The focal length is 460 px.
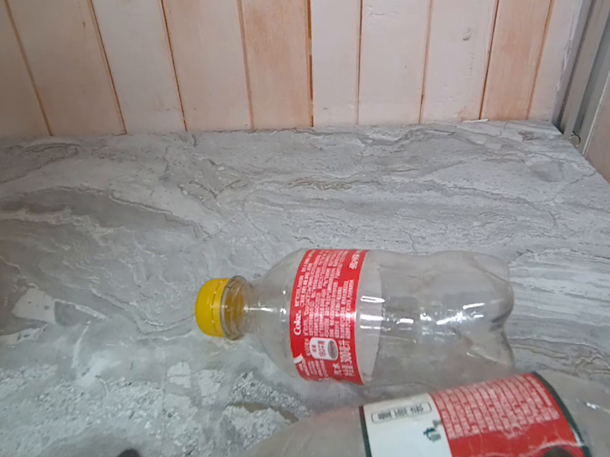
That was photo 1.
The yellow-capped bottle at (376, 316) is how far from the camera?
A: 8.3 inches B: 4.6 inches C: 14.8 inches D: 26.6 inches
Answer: A
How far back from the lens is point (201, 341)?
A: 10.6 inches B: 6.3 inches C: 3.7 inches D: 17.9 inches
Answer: A
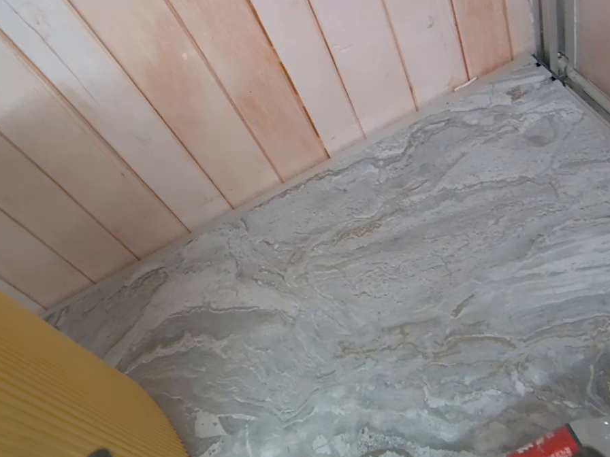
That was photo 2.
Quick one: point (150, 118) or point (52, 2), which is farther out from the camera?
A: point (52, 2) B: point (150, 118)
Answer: B
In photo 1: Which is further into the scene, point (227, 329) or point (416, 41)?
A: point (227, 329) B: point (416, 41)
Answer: B
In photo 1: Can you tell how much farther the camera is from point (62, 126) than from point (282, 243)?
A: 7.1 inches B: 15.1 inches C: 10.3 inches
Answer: A
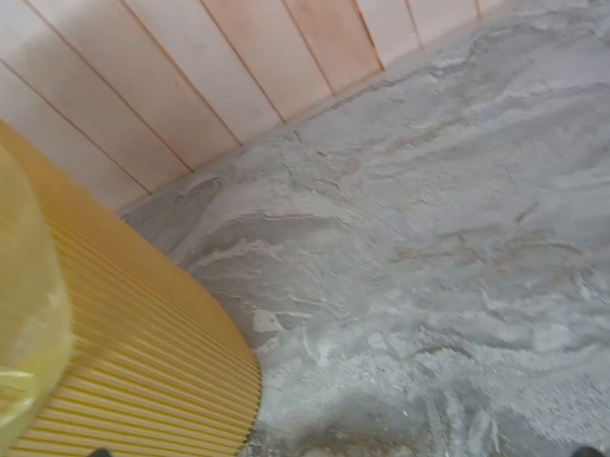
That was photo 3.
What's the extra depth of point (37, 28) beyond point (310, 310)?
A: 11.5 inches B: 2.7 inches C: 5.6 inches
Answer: B
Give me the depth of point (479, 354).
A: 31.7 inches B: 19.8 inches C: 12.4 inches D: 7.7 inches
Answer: C
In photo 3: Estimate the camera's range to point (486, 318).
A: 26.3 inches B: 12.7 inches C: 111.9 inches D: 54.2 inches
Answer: B
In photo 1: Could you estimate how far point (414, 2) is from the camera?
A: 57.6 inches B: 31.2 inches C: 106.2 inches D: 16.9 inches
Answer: D
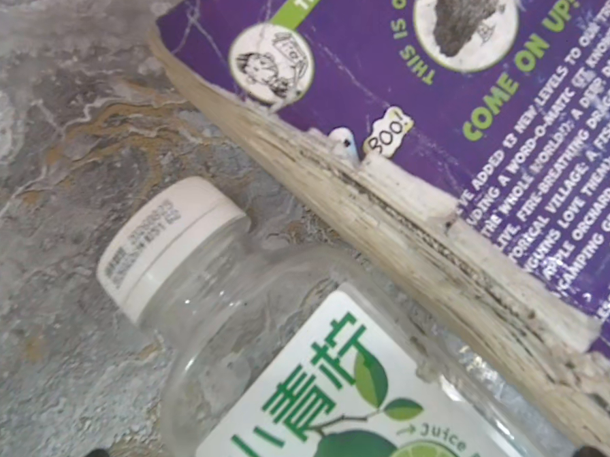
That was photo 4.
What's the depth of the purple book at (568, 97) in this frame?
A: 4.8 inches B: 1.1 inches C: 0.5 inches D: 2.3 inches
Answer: A
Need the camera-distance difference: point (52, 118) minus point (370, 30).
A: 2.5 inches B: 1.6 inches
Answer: B
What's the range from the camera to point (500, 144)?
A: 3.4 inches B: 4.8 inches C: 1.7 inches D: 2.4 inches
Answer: B
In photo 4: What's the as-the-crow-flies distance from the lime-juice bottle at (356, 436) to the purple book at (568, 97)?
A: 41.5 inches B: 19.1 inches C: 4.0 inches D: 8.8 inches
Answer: C
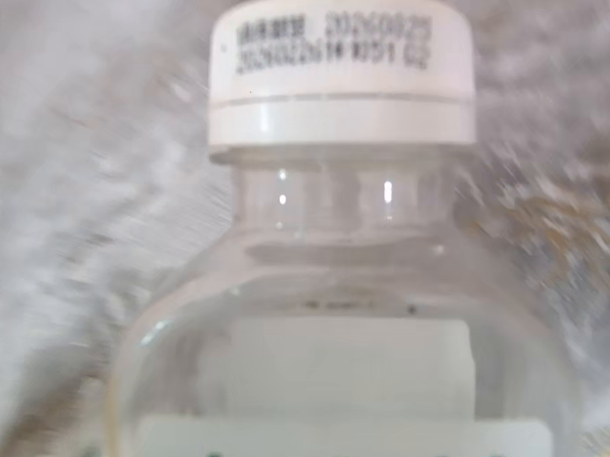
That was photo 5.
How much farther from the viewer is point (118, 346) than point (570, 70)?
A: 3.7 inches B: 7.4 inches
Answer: A
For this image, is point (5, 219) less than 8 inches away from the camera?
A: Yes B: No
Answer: B
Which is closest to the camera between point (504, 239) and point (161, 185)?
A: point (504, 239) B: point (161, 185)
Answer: A
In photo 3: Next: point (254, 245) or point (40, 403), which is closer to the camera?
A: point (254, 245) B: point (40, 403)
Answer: B
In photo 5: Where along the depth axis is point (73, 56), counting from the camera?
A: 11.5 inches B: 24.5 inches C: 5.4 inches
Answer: A
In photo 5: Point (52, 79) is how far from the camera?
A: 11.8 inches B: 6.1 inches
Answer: A
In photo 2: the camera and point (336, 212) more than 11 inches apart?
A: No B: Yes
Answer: B
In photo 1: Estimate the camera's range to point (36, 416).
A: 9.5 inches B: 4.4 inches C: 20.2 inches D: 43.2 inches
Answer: A
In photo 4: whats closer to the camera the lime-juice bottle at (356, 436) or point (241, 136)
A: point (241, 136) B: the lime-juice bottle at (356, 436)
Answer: B
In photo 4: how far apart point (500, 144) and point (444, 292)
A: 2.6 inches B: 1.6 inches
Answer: B
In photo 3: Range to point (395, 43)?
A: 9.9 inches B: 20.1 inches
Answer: B
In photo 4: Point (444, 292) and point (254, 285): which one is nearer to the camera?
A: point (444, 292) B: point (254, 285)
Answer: A
